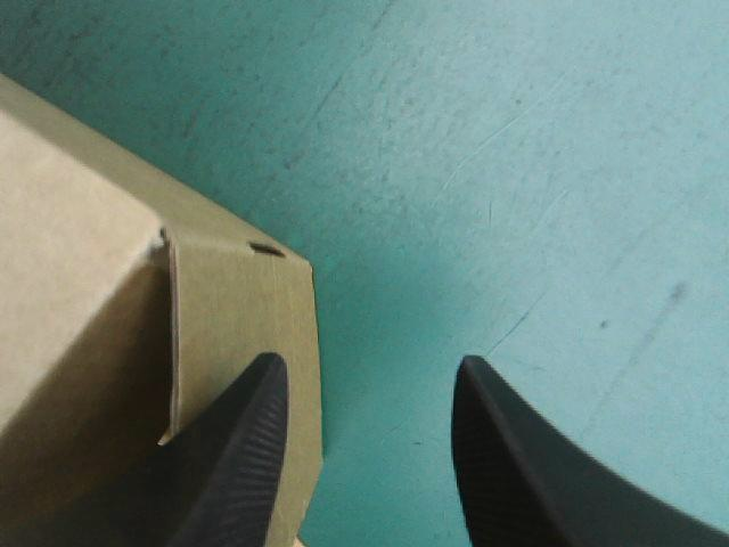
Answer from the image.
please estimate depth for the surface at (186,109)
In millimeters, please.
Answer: Roughly 284 mm.
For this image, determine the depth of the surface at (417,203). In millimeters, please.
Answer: Estimated at 277 mm.
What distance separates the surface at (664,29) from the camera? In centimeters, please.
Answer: It's about 26.8 cm away.
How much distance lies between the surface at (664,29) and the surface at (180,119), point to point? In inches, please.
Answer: Around 9.4 in, point to point.
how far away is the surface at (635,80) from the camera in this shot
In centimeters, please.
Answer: That's 26.9 cm.
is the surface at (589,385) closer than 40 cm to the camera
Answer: Yep.
